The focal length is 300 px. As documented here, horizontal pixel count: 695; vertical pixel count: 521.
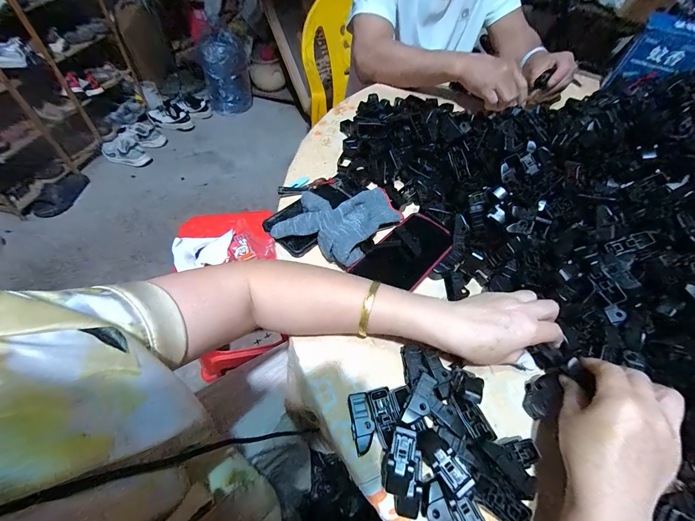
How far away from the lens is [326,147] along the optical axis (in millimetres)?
546

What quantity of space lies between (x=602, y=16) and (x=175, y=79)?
8.923ft

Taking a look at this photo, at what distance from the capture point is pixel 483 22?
871mm

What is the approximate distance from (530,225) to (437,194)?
132 millimetres

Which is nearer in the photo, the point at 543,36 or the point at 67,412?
the point at 67,412

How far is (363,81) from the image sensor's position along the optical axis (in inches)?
28.75

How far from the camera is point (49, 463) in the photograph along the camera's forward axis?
157 mm

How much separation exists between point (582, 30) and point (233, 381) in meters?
2.27

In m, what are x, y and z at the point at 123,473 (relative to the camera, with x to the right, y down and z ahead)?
(-0.153, 0.146, 0.206)

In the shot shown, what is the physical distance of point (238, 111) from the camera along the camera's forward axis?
2204 mm

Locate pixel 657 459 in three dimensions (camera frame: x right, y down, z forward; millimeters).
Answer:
(228, 146, 221)

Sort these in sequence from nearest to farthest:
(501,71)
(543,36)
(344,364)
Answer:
(344,364)
(501,71)
(543,36)

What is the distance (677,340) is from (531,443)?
189 millimetres

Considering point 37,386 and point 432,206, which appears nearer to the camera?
point 37,386

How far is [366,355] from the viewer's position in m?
0.33

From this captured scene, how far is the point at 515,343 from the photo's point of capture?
275 millimetres

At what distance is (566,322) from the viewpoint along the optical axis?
32.9cm

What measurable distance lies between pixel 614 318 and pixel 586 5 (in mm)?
2029

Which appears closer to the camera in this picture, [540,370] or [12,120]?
[540,370]

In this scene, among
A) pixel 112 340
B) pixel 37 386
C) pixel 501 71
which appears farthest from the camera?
pixel 501 71

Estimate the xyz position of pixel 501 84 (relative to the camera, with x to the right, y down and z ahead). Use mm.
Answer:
(302, -346, 591)

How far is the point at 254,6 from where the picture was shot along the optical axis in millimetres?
2135

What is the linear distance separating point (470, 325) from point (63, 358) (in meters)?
0.30
